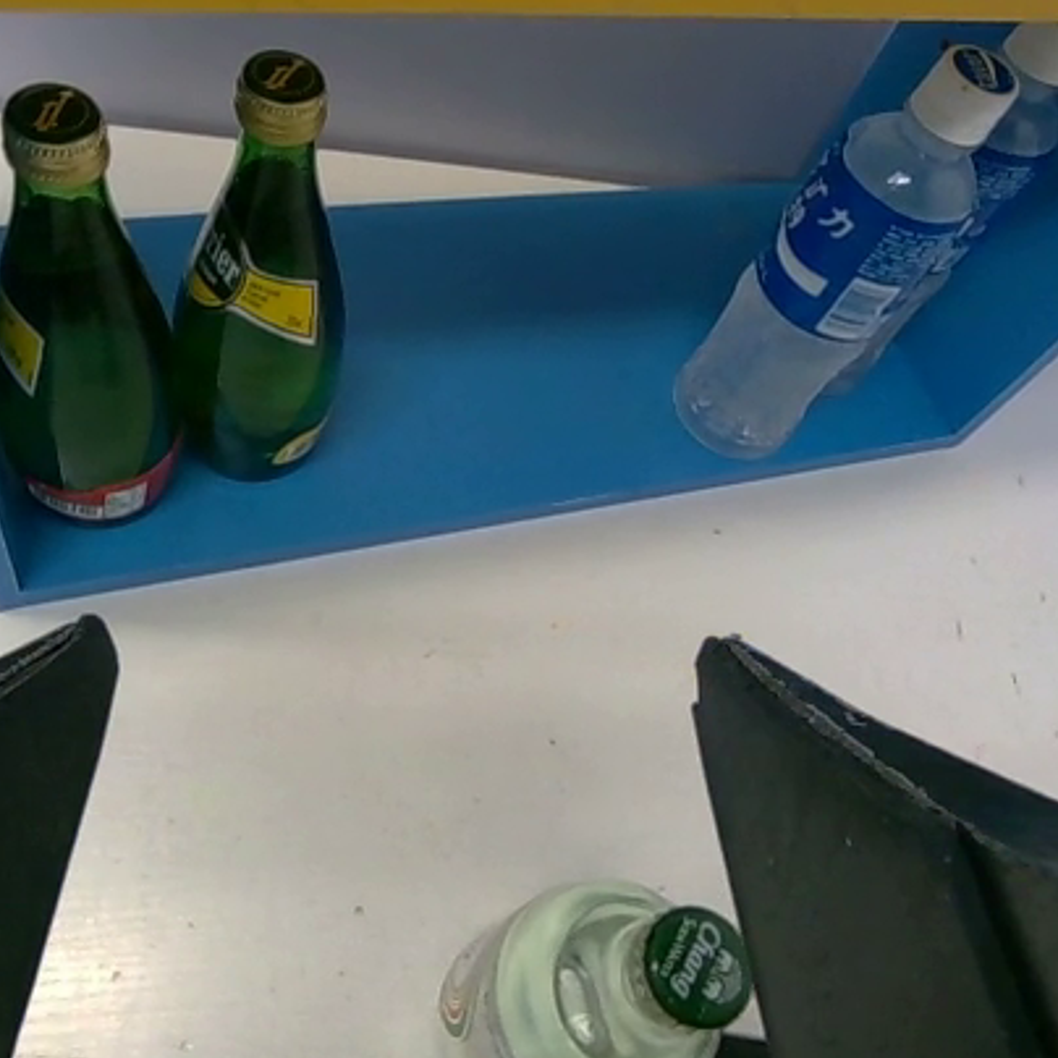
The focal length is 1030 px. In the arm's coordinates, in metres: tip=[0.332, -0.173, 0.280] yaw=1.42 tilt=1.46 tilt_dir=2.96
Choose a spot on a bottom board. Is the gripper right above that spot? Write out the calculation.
Bottom board: at (472, 420)
Where the gripper would land: (243, 971)
Gap right in the image ≈ 0.081 m
Gap up in the image ≈ 0.254 m
Image right, in the arm's axes = (cos(yaw), sin(yaw)) = (cos(1.42), sin(1.42)) = (0.150, 0.989)
Image up, in the arm's axes = (-sin(yaw), cos(yaw)) = (-0.989, 0.150)
Move = gap right × image right + gap up × image up = 0.081 × (0.150, 0.989) + 0.254 × (-0.989, 0.150) = (-0.239, 0.118) m
Goal = tip + move = (0.332, -0.173) + (-0.239, 0.118) = (0.093, -0.055) m
Length of the move = √((-0.239)² + 0.118²) = 0.267 m
Lined up (within 0.02 m)? 0.267 ≥ 0.02, so no
